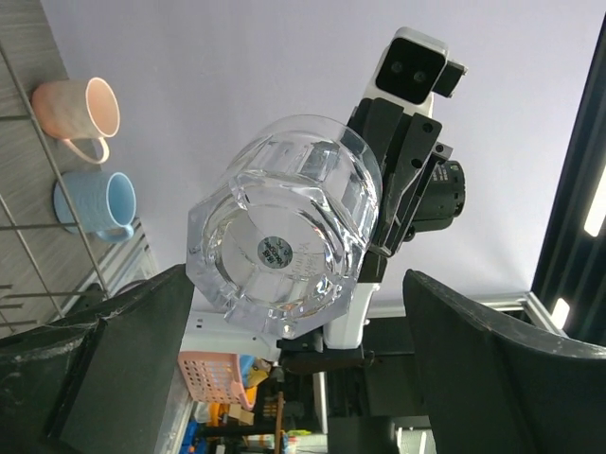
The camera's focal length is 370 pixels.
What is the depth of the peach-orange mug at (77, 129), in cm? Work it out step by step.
Real span ≈ 11.5 cm
Edges: (73, 80), (80, 157)
Span in pixels = sqrt((80 - 73)^2 + (157 - 80)^2) = 77 px
Depth = focal length * real span / span in pixels = 370 * 11.5 / 77 = 55.3 cm
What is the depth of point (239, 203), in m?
0.121
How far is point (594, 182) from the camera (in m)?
2.310
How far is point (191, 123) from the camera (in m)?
0.729
